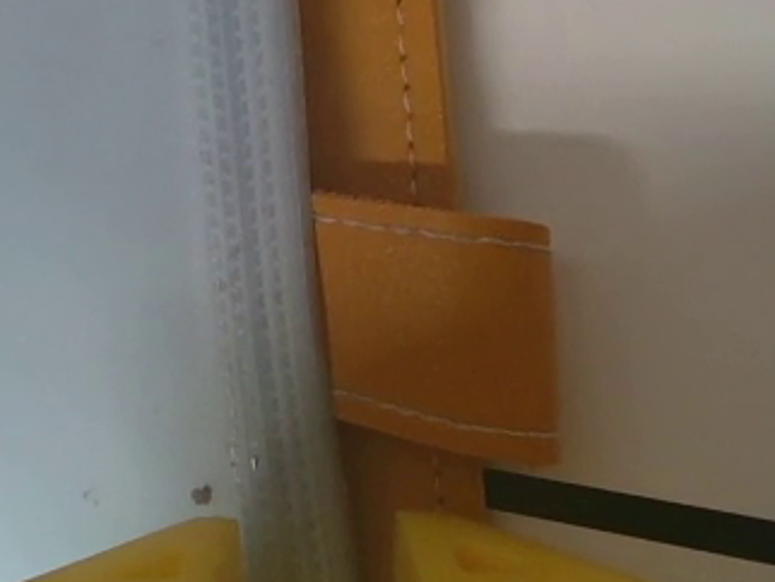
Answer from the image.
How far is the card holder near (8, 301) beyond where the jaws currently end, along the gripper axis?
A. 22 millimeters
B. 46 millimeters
A
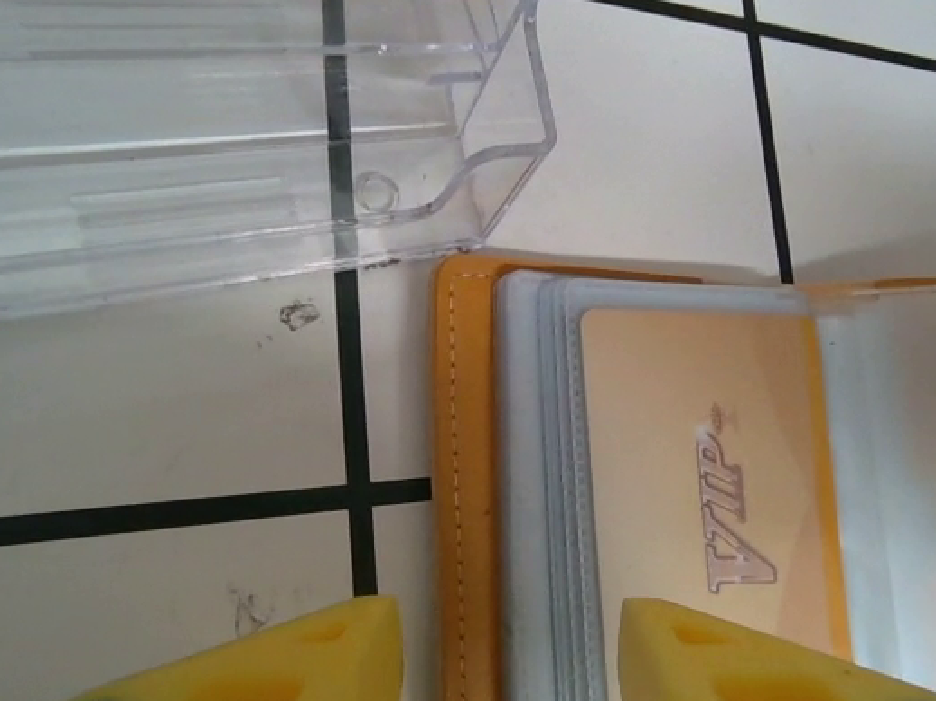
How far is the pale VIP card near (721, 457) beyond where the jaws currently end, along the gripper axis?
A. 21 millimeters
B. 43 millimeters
B
